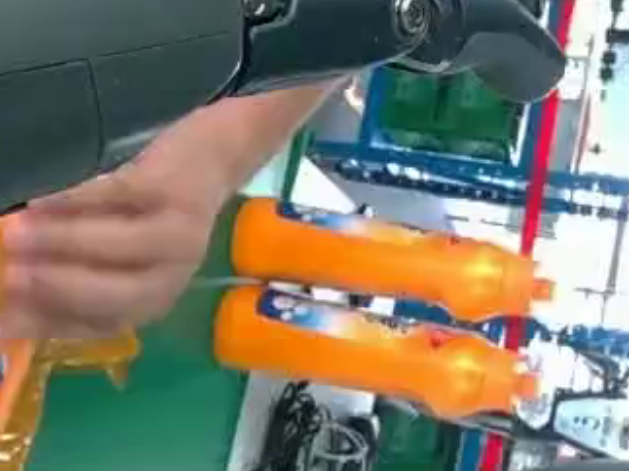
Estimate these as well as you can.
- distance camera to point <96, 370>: 53.9 cm
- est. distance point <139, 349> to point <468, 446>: 201.1 cm
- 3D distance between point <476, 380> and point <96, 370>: 26.8 cm
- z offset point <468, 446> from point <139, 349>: 184.6 cm
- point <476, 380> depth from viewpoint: 60.7 cm
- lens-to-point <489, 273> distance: 59.6 cm
